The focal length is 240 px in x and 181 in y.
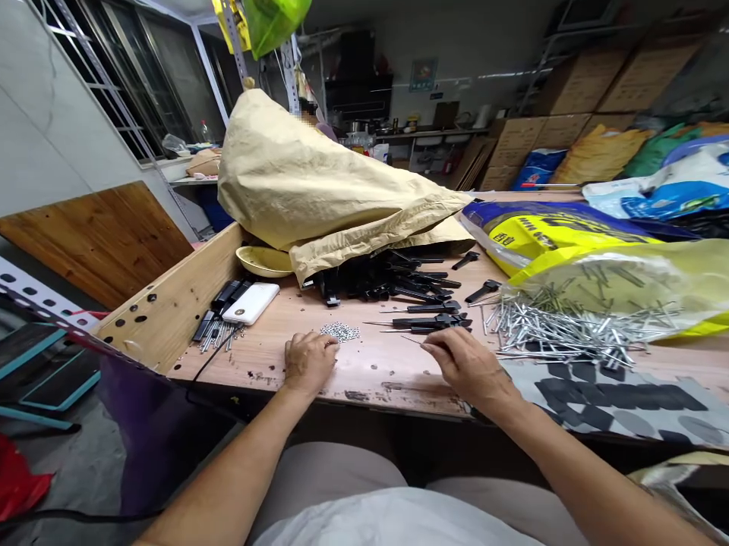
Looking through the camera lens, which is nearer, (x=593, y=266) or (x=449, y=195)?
(x=449, y=195)

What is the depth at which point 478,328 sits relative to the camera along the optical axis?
0.51 metres

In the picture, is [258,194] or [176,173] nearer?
[258,194]

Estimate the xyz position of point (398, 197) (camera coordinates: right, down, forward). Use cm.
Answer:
(5.8, -18.7, 45.9)

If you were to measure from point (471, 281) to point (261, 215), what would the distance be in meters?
0.54

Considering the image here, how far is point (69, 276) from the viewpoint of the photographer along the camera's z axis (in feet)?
2.34

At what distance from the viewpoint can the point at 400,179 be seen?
480 mm

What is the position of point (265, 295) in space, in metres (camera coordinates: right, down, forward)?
(-0.229, 0.069, 0.516)

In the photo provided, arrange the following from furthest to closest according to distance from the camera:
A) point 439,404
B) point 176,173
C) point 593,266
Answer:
point 176,173, point 593,266, point 439,404

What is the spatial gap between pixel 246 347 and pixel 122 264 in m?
1.02

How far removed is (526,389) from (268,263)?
2.053 ft

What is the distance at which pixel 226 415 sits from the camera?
0.56 meters

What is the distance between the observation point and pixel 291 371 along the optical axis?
1.150 feet

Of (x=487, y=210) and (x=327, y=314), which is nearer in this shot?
(x=327, y=314)

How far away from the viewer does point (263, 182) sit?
0.50 metres

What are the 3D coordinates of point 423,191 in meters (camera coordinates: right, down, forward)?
(0.105, -0.205, 0.473)

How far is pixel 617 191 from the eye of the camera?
3.109ft

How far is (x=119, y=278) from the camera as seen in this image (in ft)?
2.92

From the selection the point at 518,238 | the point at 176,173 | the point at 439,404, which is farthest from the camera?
the point at 176,173

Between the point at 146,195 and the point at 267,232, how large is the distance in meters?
1.01

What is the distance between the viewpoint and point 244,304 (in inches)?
18.85

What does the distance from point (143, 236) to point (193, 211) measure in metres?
0.90

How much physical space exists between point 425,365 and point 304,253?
35.6 centimetres
